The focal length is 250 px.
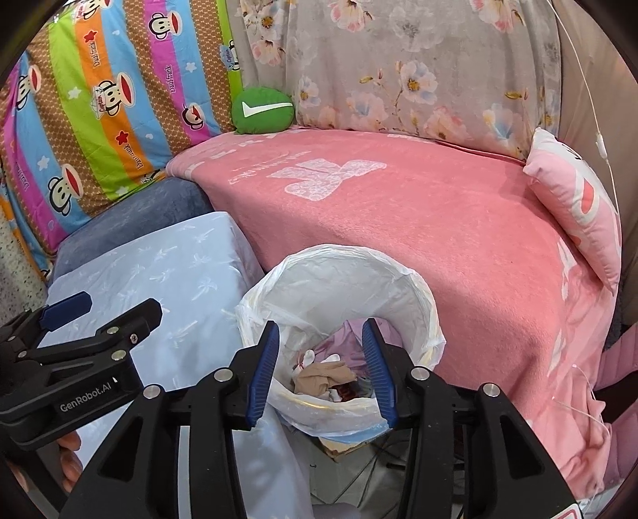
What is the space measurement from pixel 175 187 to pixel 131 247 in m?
0.440

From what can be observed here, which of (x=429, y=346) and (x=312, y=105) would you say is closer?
(x=429, y=346)

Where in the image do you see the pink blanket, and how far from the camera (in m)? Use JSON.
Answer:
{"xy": [399, 224], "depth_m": 0.388}

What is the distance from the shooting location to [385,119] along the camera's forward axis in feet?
2.832

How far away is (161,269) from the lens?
41.6 centimetres

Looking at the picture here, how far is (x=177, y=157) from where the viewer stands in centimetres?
98.7

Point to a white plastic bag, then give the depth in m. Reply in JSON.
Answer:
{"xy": [403, 292], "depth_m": 0.350}

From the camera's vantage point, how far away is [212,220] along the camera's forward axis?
54.9 centimetres

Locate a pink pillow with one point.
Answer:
(574, 208)

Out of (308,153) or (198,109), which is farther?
(198,109)

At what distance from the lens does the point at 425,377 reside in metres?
0.074

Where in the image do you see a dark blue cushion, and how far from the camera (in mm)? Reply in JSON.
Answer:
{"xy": [132, 224], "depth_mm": 680}

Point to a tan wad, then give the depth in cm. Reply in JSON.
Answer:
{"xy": [325, 377], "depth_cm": 37.2}

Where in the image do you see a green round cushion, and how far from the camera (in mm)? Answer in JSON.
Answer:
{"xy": [263, 111], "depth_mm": 1099}

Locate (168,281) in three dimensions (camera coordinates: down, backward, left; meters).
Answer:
(0.023, -0.387, 0.274)

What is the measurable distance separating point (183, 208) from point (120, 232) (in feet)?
0.859

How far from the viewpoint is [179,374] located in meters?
0.249

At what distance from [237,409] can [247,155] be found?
89.5 centimetres

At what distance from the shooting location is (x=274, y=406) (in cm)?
21.7

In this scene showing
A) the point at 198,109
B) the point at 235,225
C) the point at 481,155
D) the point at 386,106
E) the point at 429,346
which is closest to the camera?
the point at 429,346

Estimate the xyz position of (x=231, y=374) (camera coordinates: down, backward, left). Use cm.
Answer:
(3.7, -7.7, 3.1)

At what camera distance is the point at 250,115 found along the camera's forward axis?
1.102 meters

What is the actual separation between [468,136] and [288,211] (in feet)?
2.345
